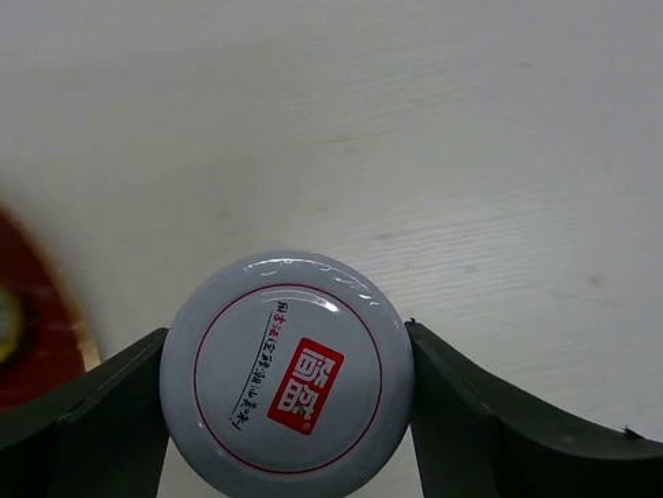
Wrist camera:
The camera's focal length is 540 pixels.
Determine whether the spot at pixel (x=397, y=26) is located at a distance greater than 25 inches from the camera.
No
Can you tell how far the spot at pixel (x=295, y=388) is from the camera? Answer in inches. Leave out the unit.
4.9
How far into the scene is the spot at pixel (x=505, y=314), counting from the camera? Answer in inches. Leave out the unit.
10.6
